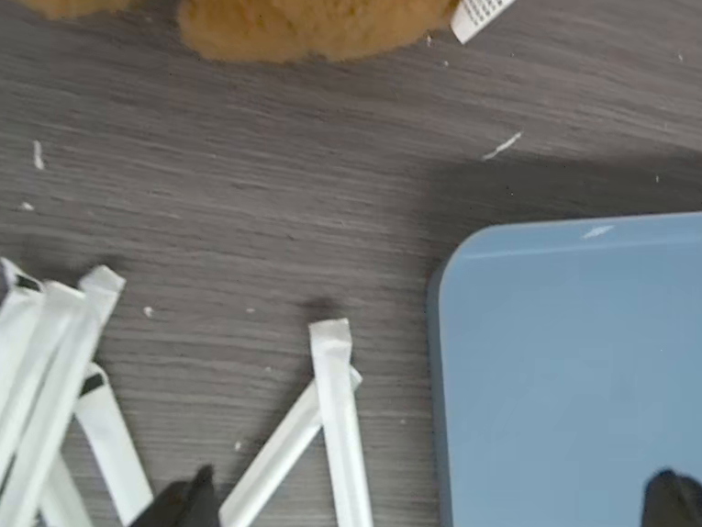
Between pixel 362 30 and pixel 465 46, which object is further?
pixel 465 46

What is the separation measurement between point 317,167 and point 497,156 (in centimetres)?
8.3

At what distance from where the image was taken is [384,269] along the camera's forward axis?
263 millimetres

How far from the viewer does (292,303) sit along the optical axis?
0.256 m

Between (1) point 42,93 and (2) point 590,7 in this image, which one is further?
(2) point 590,7

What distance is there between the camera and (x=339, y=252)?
26.0 centimetres

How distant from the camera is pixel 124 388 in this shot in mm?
244

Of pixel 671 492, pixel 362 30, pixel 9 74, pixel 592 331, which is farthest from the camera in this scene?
pixel 592 331

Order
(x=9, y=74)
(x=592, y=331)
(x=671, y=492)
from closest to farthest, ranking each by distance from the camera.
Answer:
(x=671, y=492)
(x=9, y=74)
(x=592, y=331)

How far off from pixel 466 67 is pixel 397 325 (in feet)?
0.374

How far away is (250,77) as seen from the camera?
0.838 ft

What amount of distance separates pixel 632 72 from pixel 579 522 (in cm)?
19.7

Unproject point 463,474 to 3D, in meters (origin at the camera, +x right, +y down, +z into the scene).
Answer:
(0.047, 0.077, 0.257)

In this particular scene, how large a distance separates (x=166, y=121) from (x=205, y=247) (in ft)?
0.162

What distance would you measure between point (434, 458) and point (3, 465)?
0.153m

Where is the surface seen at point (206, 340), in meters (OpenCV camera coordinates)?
(-0.054, 0.026, 0.250)

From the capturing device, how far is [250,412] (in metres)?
0.252

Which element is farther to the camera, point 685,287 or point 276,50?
point 685,287

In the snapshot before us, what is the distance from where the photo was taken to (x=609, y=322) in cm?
27.4

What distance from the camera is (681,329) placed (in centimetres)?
28.2

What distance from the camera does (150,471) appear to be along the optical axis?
0.805ft

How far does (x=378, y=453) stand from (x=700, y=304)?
166 mm

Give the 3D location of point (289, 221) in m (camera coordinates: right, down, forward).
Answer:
(-0.024, -0.018, 0.257)
